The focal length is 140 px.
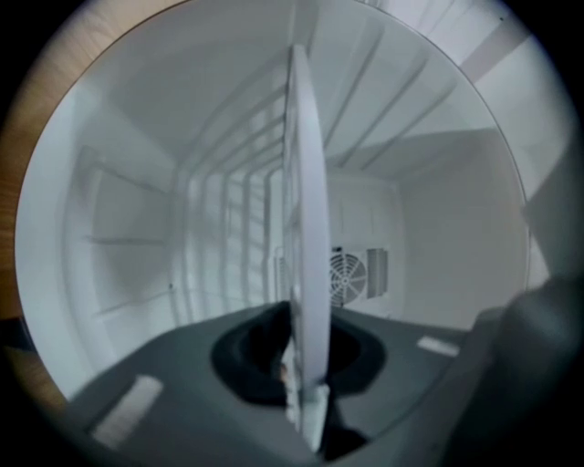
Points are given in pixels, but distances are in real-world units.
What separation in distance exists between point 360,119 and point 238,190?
0.589 ft

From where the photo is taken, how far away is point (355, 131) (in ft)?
0.395

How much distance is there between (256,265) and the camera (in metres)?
0.189

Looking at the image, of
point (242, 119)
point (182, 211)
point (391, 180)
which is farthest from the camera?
point (391, 180)

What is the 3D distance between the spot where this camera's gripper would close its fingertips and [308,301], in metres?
0.068

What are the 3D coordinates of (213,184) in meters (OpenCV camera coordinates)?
(-0.123, -0.074, 0.191)

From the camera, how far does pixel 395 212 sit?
22.0 cm

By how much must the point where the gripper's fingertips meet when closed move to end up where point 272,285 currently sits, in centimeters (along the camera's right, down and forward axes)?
(-3.7, 2.3, 7.9)

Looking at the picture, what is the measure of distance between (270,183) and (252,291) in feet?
0.529

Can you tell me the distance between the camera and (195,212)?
0.186m

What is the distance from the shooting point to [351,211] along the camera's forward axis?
210mm

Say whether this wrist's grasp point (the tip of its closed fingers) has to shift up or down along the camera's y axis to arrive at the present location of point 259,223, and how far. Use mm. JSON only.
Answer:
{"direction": "up", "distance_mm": 67}

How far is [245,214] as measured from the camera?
0.193 m

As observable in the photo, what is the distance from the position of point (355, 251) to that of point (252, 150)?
0.674ft

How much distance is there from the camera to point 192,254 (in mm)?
181

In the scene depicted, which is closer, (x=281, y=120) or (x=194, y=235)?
(x=281, y=120)

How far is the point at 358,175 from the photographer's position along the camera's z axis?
20.7 centimetres

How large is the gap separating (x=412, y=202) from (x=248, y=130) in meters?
0.259

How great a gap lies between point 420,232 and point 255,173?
27.7 centimetres

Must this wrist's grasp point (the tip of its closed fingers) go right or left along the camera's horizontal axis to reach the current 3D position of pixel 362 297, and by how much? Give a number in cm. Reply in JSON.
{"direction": "right", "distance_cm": 10.7}

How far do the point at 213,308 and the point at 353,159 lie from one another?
29.8 centimetres

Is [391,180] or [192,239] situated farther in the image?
[391,180]

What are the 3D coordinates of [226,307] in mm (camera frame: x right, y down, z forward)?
(-99, 113, 179)

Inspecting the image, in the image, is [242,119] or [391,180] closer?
[242,119]

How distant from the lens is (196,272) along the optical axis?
0.179m

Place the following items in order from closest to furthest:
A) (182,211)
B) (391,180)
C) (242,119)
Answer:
(242,119) → (182,211) → (391,180)

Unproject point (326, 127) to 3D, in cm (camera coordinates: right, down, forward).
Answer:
(3.4, -10.8, 11.9)
